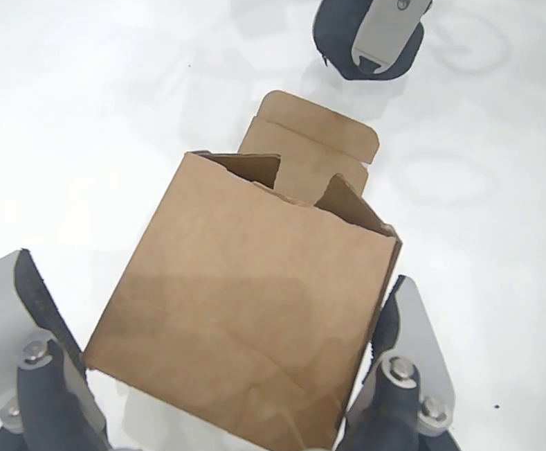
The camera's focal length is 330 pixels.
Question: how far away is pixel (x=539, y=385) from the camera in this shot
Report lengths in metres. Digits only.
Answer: 0.191

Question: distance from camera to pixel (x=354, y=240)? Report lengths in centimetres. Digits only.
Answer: 11.3

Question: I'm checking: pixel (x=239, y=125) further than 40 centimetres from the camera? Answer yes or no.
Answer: No

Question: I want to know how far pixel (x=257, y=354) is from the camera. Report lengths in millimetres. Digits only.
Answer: 93

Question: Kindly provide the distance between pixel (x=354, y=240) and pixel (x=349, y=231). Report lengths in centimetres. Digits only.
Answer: 0.3

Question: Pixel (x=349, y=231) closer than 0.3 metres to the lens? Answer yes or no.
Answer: Yes

